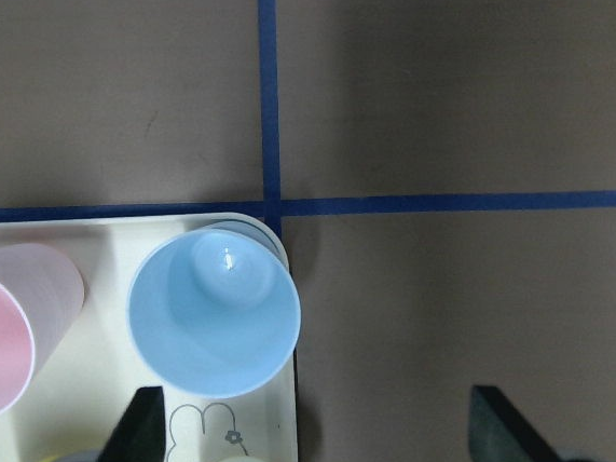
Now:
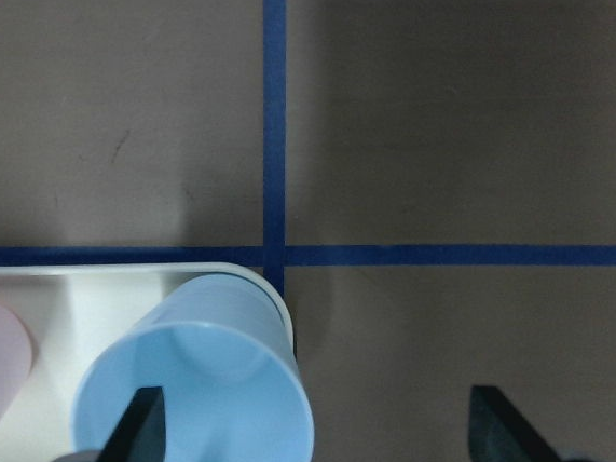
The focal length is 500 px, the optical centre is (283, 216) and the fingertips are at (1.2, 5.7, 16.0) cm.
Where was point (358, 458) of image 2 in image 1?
[347, 375]
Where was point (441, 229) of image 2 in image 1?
[404, 183]
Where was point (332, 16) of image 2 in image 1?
[311, 18]
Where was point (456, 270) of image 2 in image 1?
[418, 216]
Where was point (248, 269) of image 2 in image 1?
[253, 217]
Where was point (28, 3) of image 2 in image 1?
[80, 15]
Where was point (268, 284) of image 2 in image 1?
[268, 229]
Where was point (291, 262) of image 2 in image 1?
[286, 213]
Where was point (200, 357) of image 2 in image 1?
[216, 290]
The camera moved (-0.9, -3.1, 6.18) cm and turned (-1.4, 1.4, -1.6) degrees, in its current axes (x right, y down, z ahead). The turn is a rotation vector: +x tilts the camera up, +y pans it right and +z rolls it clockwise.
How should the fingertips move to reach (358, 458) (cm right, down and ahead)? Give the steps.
In image 1: (347, 375)
Lens distortion: small
With the camera's turn undone = (347, 375) rotated by (1.4, -1.4, 1.6) degrees = (330, 363)
Disparity in y = 363 - 458 = -95 px
Pixels from centre = 363 - 216 = 147 px
Depth = (focal length * move down - pixels from centre * move ahead) / disparity = (500 * (-3.1) - 147 * 6.18) / (-95) = (-1550 - 908.46) / (-95) = -2458.46 / (-95) = 25.9 cm
Right of the camera = (x - centre x) * depth / focal length = (358 - 283) * 25.9 / 500 = 3.9 cm
Down from the camera = (y - centre y) * depth / focal length = (458 - 216) * 25.9 / 500 = 12.5 cm
Offset = (right, down, depth) - fingertips = (3.9, 12.5, 25.9) - (1.2, 5.7, 16.0) = (2.7, 6.8, 9.9) cm
Would the fingertips close on that exact spot? no
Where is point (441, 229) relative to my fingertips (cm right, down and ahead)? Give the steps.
In image 1: (404, 183)
Lens distortion: small
With the camera's turn undone = (404, 183) rotated by (1.4, -1.4, 1.6) degrees = (392, 174)
Disparity in y = 174 - 229 = -55 px
Pixels from centre = 174 - 216 = -42 px
Depth = (focal length * move down - pixels from centre * move ahead) / disparity = (500 * (-3.1) - (-42) * 6.18) / (-55) = (-1550 - (-259.56)) / (-55) = -1290.44 / (-55) = 23.5 cm
Right of the camera = (x - centre x) * depth / focal length = (441 - 283) * 23.5 / 500 = 7.4 cm
Down from the camera = (y - centre y) * depth / focal length = (229 - 216) * 23.5 / 500 = 0.6 cm
Offset = (right, down, depth) - fingertips = (7.4, 0.6, 23.5) - (1.2, 5.7, 16.0) = (6.2, -5.1, 7.5) cm
Would the fingertips close on that exact spot? no
